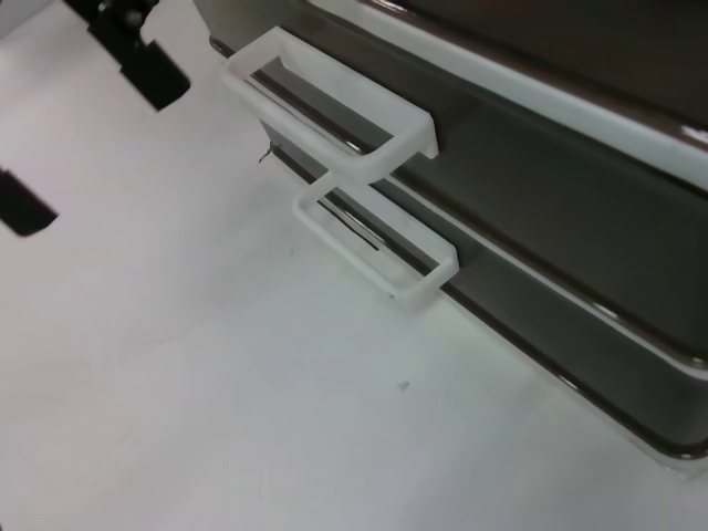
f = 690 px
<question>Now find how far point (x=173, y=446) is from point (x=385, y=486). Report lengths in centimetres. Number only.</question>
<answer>12.1</answer>
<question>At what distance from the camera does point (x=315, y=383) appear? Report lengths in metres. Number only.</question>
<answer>0.373</answer>
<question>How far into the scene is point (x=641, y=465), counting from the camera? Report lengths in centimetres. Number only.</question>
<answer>30.9</answer>
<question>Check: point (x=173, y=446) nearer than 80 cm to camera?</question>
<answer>yes</answer>
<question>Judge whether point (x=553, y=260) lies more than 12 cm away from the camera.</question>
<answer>yes</answer>
